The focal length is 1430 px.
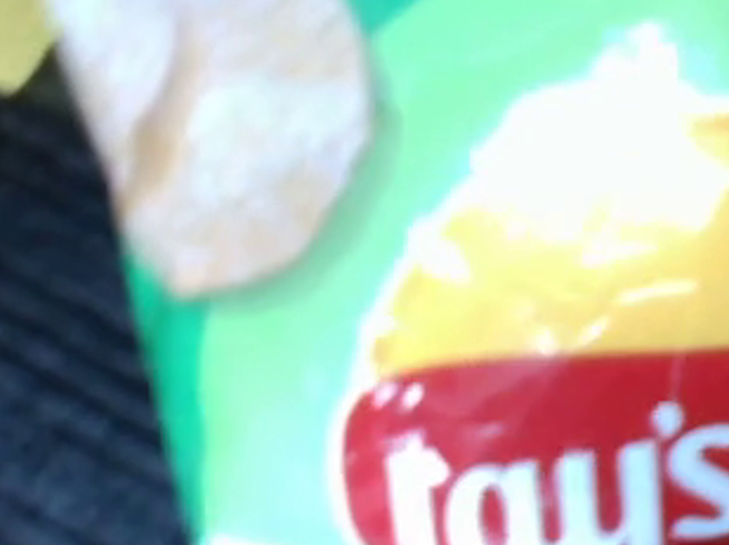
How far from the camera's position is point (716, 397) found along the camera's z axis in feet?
0.342

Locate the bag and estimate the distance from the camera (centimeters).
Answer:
(640, 293), 10.6 centimeters

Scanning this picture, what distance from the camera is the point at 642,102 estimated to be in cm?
10.7

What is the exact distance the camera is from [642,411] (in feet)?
0.346

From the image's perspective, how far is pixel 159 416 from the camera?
0.190 metres

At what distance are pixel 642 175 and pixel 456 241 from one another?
1.5 centimetres

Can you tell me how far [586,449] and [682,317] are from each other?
0.012 m

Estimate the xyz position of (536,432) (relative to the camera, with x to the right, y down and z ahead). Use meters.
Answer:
(0.013, 0.012, 0.107)

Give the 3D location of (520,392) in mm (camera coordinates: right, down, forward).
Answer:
(12, 9, 108)

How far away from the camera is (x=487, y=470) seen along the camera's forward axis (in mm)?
109

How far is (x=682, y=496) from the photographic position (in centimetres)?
10.6

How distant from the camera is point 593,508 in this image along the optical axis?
0.107 meters

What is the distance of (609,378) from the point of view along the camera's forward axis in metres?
0.106

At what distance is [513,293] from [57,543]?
103 millimetres
